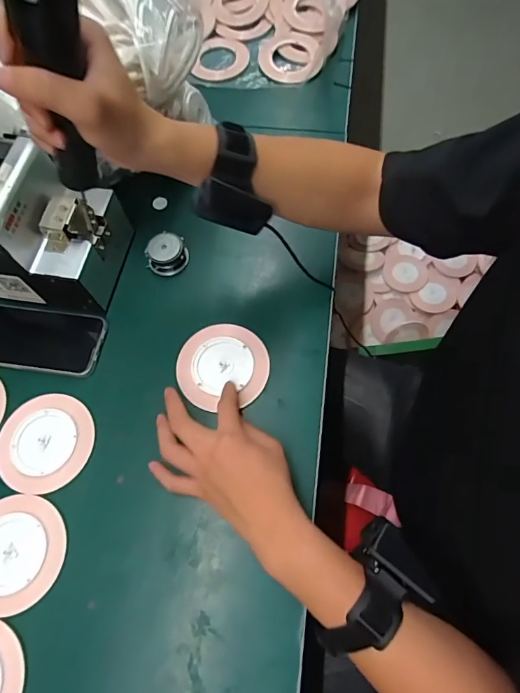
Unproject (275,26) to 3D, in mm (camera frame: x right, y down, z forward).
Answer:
(26, -532, 687)

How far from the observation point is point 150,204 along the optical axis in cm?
56.6

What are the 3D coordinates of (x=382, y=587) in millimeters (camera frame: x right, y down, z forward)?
(99, 193, 347)

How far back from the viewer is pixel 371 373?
2.046ft

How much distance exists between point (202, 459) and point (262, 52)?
63.0cm

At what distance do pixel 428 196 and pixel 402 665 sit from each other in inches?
14.05

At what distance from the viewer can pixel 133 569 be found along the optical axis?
0.405m

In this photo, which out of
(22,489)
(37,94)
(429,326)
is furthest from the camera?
(429,326)

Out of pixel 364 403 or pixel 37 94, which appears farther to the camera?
pixel 364 403

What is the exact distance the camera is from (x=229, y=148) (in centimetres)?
35.2

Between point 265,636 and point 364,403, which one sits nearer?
point 265,636

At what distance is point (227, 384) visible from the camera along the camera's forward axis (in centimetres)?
45.6

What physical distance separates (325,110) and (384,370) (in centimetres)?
39.8

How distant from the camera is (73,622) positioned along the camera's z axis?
38.6 cm

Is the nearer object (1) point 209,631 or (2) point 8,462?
(1) point 209,631

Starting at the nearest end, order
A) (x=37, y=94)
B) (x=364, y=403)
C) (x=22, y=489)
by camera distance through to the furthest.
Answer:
(x=37, y=94) → (x=22, y=489) → (x=364, y=403)

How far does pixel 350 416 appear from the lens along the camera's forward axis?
2.009 ft

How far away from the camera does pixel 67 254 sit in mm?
453

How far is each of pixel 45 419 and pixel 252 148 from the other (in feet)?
1.139

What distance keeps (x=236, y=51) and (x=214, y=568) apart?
0.738 meters

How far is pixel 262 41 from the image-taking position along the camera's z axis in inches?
27.16

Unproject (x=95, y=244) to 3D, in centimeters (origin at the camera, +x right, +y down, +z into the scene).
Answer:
(-18.2, -11.3, 46.7)

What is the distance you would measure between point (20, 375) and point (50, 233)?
6.53 inches
